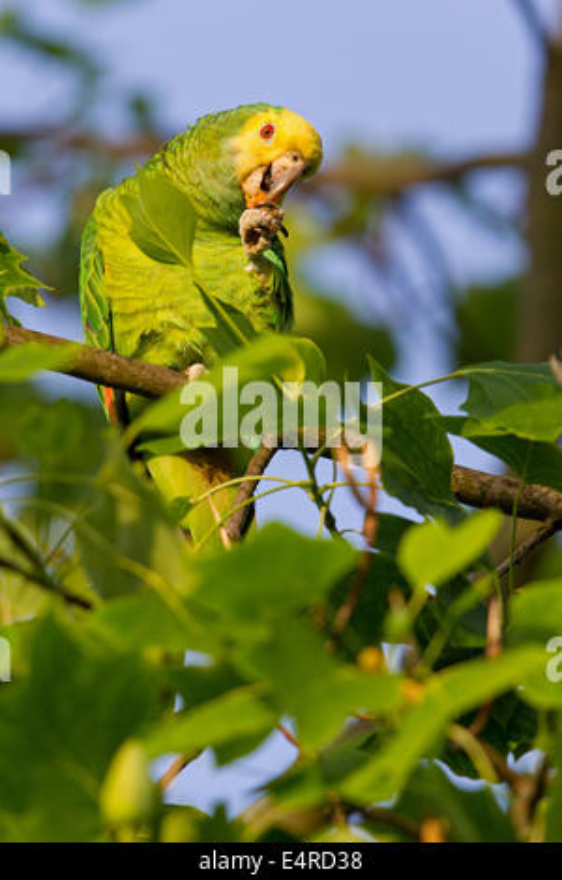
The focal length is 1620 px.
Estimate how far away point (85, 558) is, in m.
1.268
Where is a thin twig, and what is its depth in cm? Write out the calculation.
Pixel: (368, 536)
Edge pixels: (336, 639), (368, 444)
Size in the image = √((368 − 336)² + (639 − 444)²) = 198 px
True size ≈ 14.5 cm
Depth = focal length × true size ÷ size in the image = 1620 × 14.5 ÷ 198 = 118.6 cm
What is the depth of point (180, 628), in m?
1.166
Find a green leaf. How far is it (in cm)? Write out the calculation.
Pixel: (437, 719)
Edge pixels: (345, 796), (536, 646)
Size in the image = √((536 − 345)² + (796 − 646)²) = 243 px
True size ≈ 16.6 cm
Depth = focal length × true size ÷ size in the image = 1620 × 16.6 ÷ 243 = 110.7 cm
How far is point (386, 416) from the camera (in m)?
1.398
